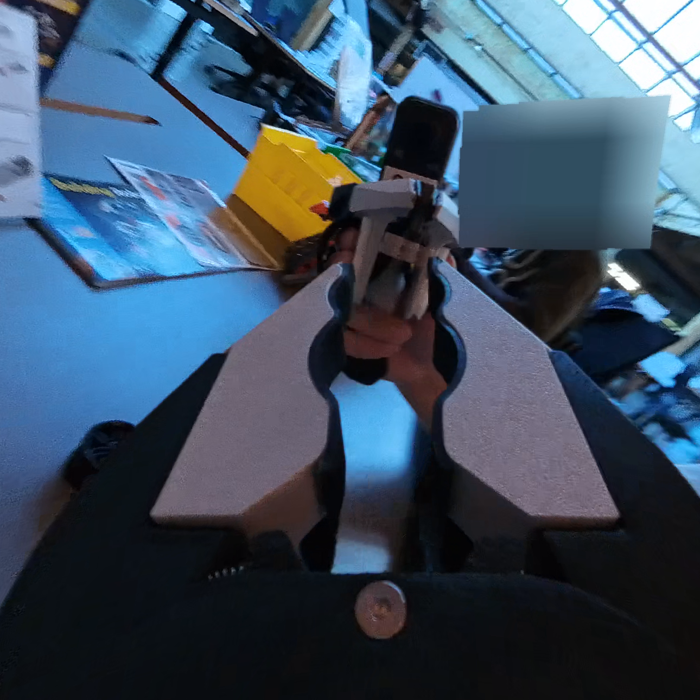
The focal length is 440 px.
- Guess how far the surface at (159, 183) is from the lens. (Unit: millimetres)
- 487 millimetres from the camera.
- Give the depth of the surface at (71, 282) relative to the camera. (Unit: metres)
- 0.311 metres from the camera.
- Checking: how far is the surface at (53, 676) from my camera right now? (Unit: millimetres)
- 57 millimetres or so.
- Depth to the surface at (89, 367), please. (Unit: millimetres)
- The surface at (89, 367) sits about 276 millimetres away.
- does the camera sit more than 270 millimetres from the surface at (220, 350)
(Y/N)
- Y
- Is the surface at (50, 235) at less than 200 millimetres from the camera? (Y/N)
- N
